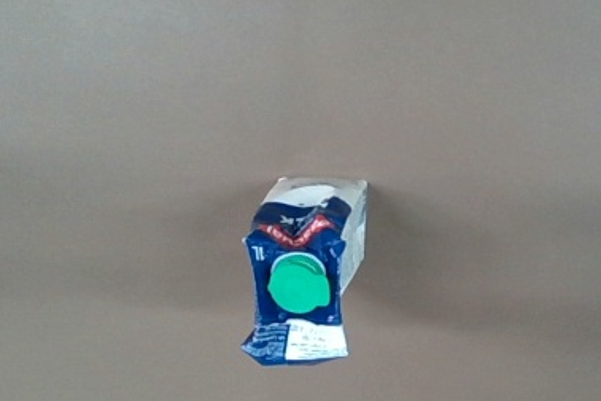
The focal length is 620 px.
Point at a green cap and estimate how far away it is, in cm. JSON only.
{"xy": [298, 284], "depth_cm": 35.0}
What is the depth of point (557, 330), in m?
0.542
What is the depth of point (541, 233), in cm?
51.8
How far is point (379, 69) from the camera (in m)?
0.491
